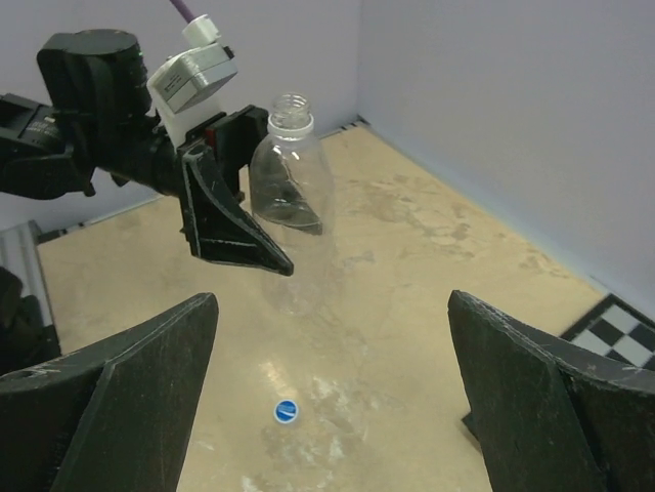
1. If I crop the image to keep only what lies right of the gripper, will the white cap at (201, 33) still be in the crop?
No.
2. If a radar at the camera scanned the scene, which of the white cap at (201, 33) or the blue cap at (285, 412) would give the shorter echo delay?
The white cap.
3. Which of the blue cap at (285, 412) or the white cap at (201, 33) would a ball rolled straight from the camera at constant speed take longer to hit, if aimed at each in turn?
The blue cap.
